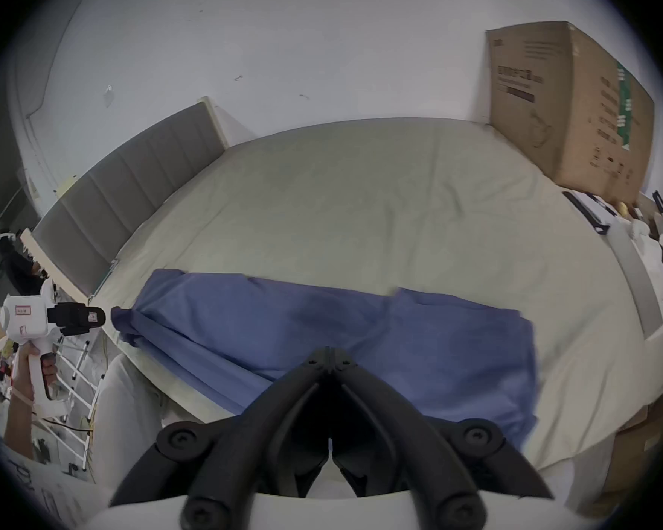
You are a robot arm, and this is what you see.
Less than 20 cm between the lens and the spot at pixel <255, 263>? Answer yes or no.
No.

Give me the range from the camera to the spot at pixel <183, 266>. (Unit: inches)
15.2 in.

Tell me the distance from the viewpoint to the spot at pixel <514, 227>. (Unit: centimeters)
28.5 cm.

